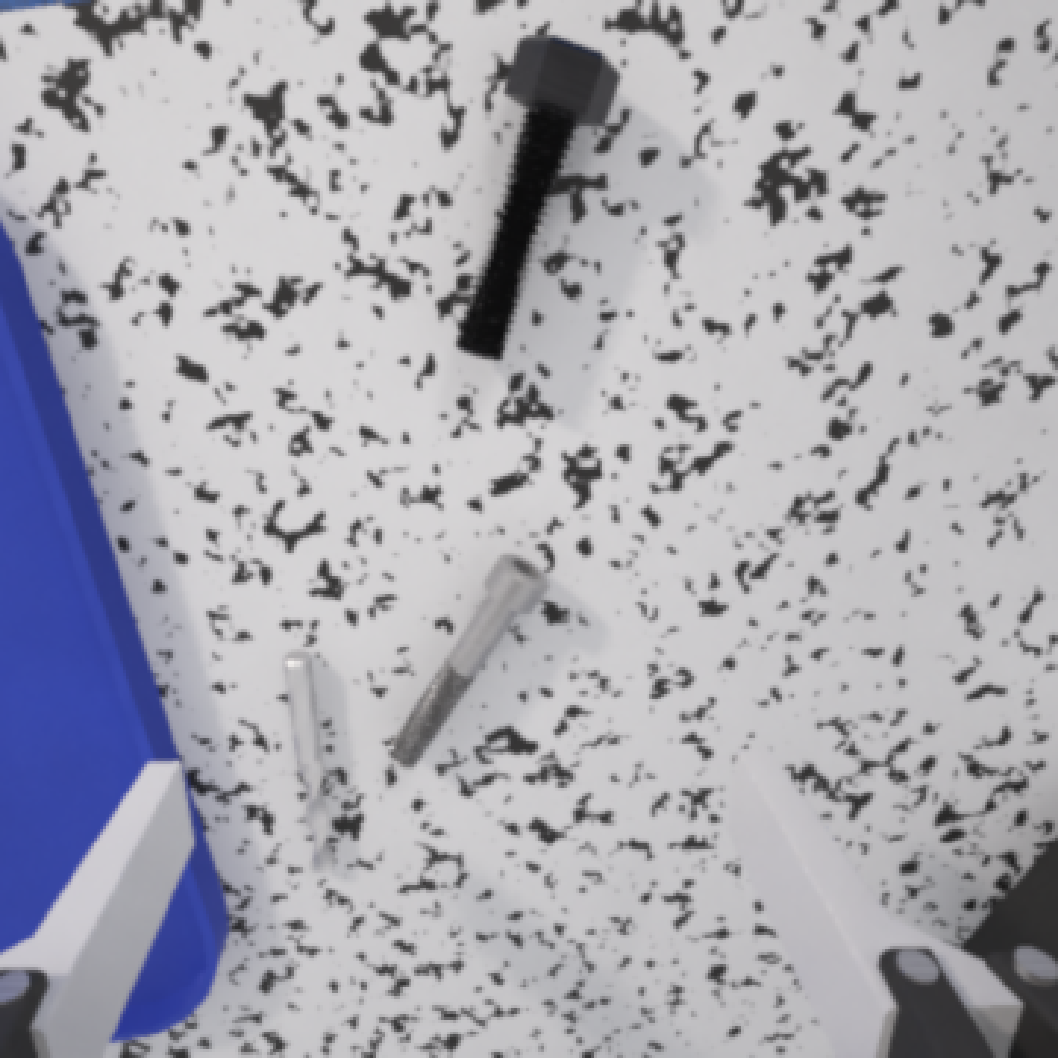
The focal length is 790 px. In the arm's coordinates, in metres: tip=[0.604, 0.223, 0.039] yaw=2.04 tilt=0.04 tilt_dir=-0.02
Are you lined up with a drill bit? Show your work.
Drill bit: pixel (310, 753)
Going straight down, the gripper lands at: (460, 690)
Gap right in the image ≈ -0.036 m
Gap up in the image ≈ -0.013 m
Image right, in the arm's axes = (cos(yaw), sin(yaw)) = (cos(2.04), sin(2.04)) = (-0.452, 0.892)
Image up, in the arm's axes = (-sin(yaw), cos(yaw)) = (-0.892, -0.452)
Move = gap right × image right + gap up × image up = -0.036 × (-0.452, 0.892) + (-0.013) × (-0.892, -0.452) = (0.028, -0.026) m
Target = tip + move = (0.604, 0.223) + (0.028, -0.026) = (0.632, 0.197) m
Length of the move = √(0.028² + (-0.026)²) = 0.038 m
Lined up (within 0.02 m)? 0.038 ≥ 0.02, so no
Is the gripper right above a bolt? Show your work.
Bolt: pixel (468, 653)
Going straight down, the gripper lands at: (460, 690)
Gap right in the image ≈ 0.001 m
Gap up in the image ≈ 0.016 m
Image right, in the arm's axes = (cos(yaw), sin(yaw)) = (cos(2.04), sin(2.04)) = (-0.452, 0.892)
Image up, in the arm's axes = (-sin(yaw), cos(yaw)) = (-0.892, -0.452)
Move = gap right × image right + gap up × image up = 0.001 × (-0.452, 0.892) + 0.016 × (-0.892, -0.452) = (-0.015, -0.006) m
Target = tip + move = (0.604, 0.223) + (-0.015, -0.006) = (0.589, 0.217) m
Length of the move = √((-0.015)² + (-0.006)²) = 0.016 m
Lined up (within 0.02 m)? 0.016 < 0.02, so yes
